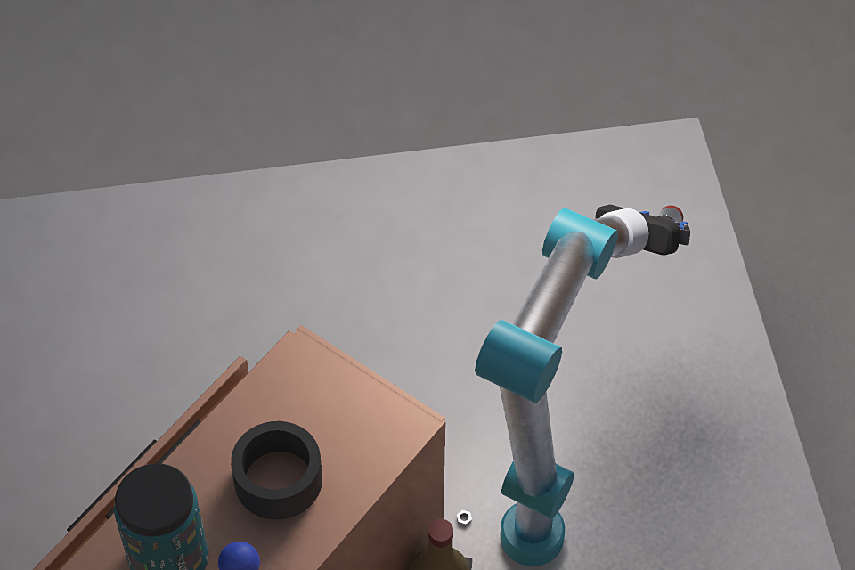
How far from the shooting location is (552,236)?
7.429ft

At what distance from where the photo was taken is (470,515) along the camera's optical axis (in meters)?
2.526

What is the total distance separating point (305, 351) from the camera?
2175mm

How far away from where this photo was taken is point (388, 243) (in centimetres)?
280.9

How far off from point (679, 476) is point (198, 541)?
2.864ft

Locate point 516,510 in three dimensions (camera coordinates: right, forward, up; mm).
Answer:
(119, 2444, -304)

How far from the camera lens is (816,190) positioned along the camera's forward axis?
399.2cm

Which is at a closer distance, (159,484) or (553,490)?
(159,484)

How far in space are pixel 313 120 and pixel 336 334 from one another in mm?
1464

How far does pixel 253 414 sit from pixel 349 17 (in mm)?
2299

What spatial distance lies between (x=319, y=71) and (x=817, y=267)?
1214 mm

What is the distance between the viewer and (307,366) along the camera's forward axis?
7.095 ft

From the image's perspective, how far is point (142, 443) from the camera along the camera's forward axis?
2.601 m

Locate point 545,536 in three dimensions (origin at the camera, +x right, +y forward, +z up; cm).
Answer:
(16.1, 246.9, -34.2)

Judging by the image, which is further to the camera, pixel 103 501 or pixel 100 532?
pixel 103 501

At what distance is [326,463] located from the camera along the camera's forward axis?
208.6 centimetres

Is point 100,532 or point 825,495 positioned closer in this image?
point 100,532
